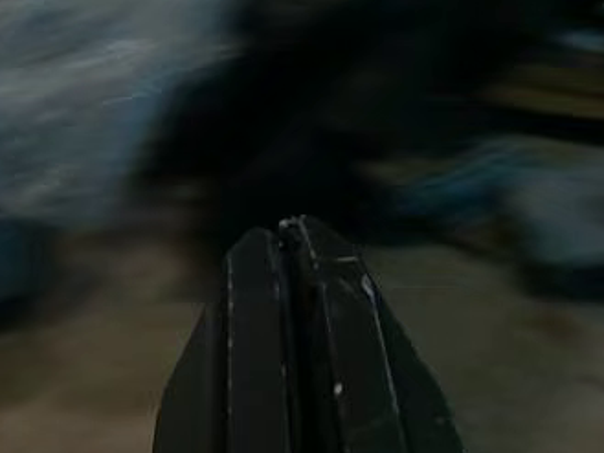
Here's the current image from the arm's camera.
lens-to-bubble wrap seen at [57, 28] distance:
21.5 cm
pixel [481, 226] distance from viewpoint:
23.1 cm
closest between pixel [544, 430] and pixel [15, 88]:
pixel [544, 430]
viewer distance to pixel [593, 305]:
20.7 cm
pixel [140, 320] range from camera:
21.6 cm
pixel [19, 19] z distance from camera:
22.3 cm
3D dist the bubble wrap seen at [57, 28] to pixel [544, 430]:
16.7 cm
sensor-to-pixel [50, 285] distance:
22.8 cm
